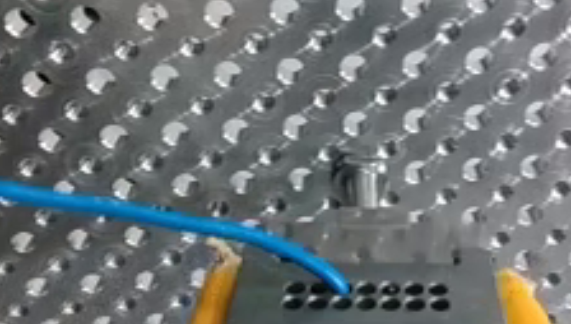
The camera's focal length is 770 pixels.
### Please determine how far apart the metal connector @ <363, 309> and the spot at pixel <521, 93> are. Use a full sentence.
Going straight from the metal connector @ <363, 309> to the spot at pixel <521, 93> covers 14.3 centimeters.

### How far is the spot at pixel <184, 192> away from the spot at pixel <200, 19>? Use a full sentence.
The real-world distance between the spot at pixel <184, 192> and the spot at pixel <200, 19> is approximately 6.2 centimeters.

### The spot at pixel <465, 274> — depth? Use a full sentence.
Along the camera's viewing axis, the spot at pixel <465, 274> is 12.2 centimeters out.

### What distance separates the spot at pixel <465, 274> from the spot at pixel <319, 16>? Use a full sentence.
The distance separating the spot at pixel <465, 274> and the spot at pixel <319, 16> is roughly 12.6 centimeters.

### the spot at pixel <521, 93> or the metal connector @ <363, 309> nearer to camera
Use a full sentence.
Looking at the spot at pixel <521, 93> and the metal connector @ <363, 309>, what sits nearer the lens is the metal connector @ <363, 309>.

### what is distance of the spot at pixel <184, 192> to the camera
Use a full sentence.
From the lens, the spot at pixel <184, 192> is about 26.4 centimeters away.

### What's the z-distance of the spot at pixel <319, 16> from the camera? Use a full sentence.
The spot at pixel <319, 16> lies at roughly 23.0 centimeters from the camera.

